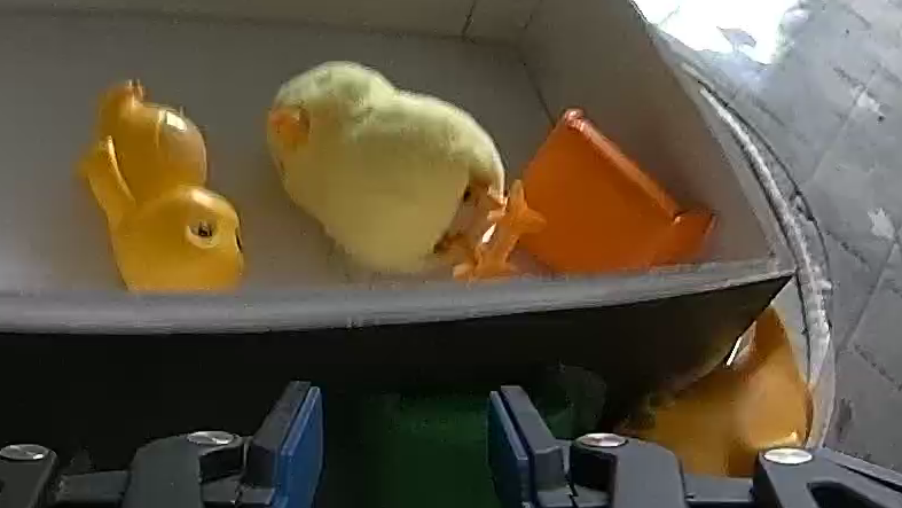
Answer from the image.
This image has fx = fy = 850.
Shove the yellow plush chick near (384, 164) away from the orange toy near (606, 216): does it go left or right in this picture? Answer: Left.
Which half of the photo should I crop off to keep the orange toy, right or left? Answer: Left.
